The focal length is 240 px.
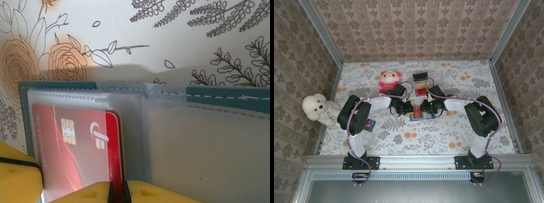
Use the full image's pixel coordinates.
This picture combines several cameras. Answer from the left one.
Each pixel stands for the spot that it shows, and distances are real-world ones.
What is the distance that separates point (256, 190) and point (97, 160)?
0.178 feet

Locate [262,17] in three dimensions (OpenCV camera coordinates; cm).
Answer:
(3.5, -2.3, 7.0)

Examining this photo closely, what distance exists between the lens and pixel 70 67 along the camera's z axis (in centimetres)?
11.4

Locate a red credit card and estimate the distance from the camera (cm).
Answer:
[73,149], 10.1 cm

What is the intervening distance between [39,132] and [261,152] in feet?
0.307

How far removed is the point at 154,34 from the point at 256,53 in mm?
34

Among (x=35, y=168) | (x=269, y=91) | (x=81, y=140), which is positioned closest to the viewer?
(x=269, y=91)

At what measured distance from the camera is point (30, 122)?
0.124 meters

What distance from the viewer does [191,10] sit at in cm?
7.9

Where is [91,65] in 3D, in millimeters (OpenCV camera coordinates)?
(-19, -16, 106)

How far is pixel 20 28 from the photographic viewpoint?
0.127 metres

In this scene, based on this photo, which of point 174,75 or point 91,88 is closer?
point 174,75

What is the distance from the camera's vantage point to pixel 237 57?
7.6 centimetres

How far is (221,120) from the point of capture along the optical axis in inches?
2.99

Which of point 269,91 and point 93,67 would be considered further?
point 93,67

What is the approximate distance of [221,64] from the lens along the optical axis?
79mm

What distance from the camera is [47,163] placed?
0.117m

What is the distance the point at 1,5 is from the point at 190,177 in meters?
0.132
